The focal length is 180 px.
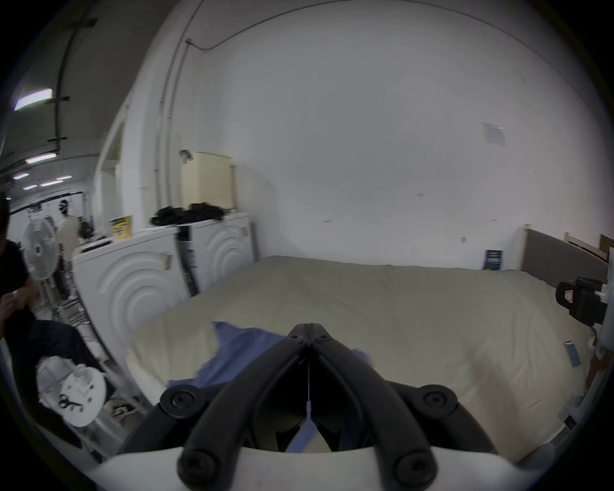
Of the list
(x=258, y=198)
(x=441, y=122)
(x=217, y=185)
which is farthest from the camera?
(x=258, y=198)

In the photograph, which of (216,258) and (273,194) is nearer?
(216,258)

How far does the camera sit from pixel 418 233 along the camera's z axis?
1.061 m

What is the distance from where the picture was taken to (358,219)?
1.195 m

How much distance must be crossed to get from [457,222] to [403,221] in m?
0.391

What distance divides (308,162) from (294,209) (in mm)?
366

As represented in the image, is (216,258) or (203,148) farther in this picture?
(203,148)

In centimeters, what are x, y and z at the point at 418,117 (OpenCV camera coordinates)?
(73.6, -85.8, 85.8)

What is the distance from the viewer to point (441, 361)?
341mm

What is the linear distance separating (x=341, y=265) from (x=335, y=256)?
0.194 m

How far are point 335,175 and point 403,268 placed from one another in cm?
75.8

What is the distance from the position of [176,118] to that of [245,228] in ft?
5.228

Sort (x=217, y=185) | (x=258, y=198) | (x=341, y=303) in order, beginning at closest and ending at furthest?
(x=341, y=303), (x=217, y=185), (x=258, y=198)

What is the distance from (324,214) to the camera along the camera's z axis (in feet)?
4.193

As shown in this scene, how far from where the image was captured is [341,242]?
4.186 ft

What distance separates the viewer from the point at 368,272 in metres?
0.997

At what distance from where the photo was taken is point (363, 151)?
106.7cm

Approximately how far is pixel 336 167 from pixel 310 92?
656 mm

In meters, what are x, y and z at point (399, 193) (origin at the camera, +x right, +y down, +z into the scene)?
(0.600, -0.342, 1.051)

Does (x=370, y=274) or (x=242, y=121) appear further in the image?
(x=242, y=121)

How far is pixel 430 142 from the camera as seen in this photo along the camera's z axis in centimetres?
87.7

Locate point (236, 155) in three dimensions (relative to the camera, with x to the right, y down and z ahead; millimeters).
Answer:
(-633, -815, 1426)

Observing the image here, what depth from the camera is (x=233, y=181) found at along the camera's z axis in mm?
1493
